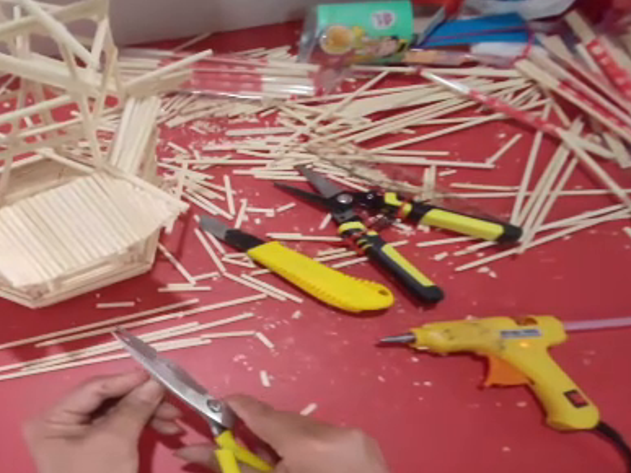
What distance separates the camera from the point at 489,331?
0.433 metres

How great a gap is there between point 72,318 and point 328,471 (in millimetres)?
246

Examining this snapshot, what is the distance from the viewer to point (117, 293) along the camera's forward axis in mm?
403

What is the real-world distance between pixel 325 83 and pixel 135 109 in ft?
0.905

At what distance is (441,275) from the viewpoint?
482 mm

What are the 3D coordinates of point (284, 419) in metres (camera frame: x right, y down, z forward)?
(-0.015, 0.140, 0.290)

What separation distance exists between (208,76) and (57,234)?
340mm

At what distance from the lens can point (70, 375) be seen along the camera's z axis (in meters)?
0.347

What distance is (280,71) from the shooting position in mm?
566

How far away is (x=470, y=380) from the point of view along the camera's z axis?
421 mm

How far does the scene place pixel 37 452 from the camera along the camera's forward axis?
0.232 m

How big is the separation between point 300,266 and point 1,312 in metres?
0.255

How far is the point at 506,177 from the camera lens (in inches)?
22.18

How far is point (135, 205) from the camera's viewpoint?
28.3cm

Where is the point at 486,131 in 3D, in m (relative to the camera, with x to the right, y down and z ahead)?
(0.141, -0.119, 0.597)

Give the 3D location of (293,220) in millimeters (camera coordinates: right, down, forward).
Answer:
(-24, -18, 488)
